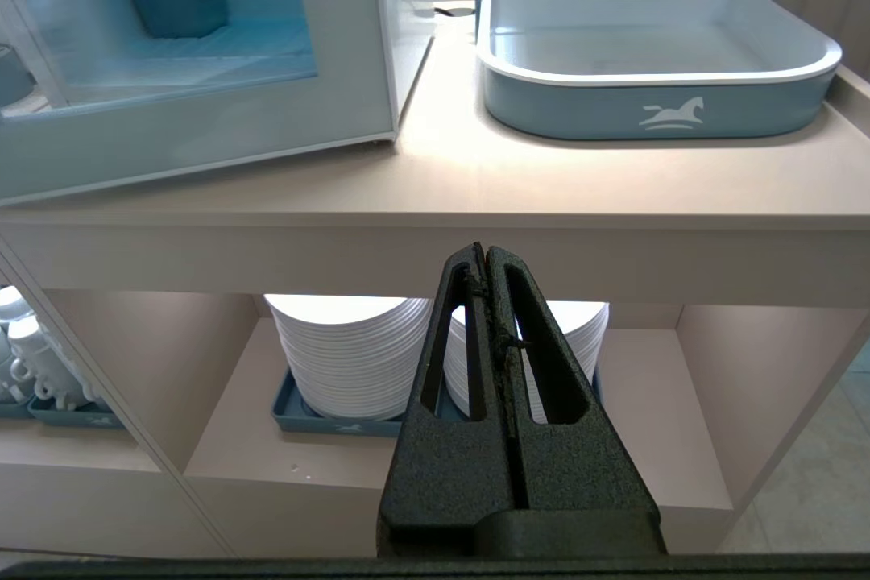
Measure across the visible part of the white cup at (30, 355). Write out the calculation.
Real span ≈ 16.2 cm
Endpoints: (10, 326), (67, 410)
Span in pixels = sqrt((67 - 10)^2 + (410 - 326)^2) = 102 px
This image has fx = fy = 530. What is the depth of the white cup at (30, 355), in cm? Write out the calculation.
Distance from the camera = focal length * real span / span in pixels = 530 * 16.2 / 102 = 84.2 cm
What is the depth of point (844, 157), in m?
0.452
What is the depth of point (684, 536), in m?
0.792
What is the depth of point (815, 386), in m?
0.560
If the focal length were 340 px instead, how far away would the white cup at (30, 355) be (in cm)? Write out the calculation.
Distance from the camera = focal length * real span / span in pixels = 340 * 16.2 / 102 = 54.0 cm
